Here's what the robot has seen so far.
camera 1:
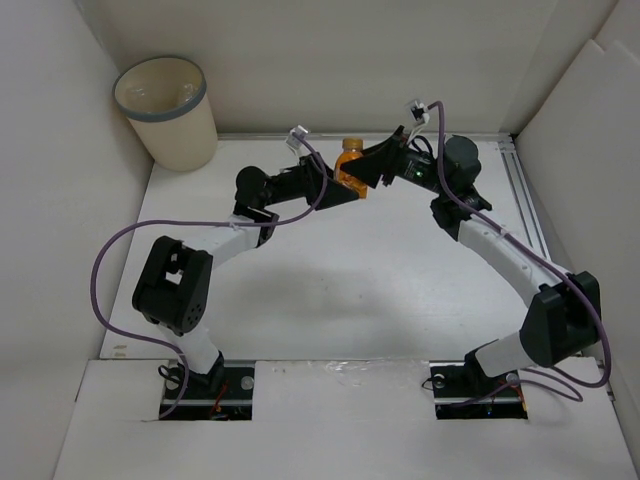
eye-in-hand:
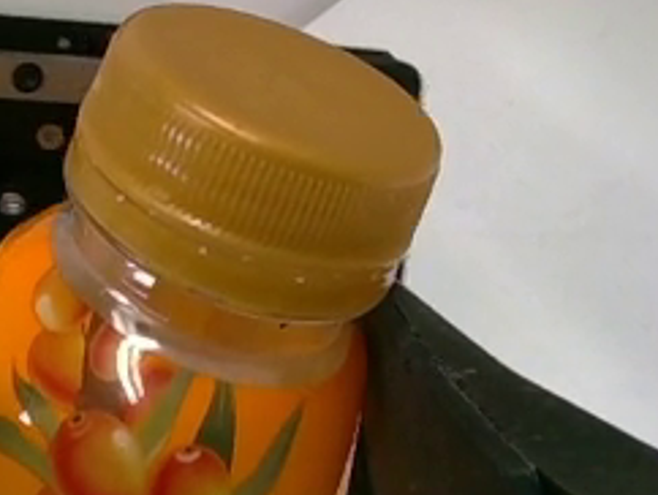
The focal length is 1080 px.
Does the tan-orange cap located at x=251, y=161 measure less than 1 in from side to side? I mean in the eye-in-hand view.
no
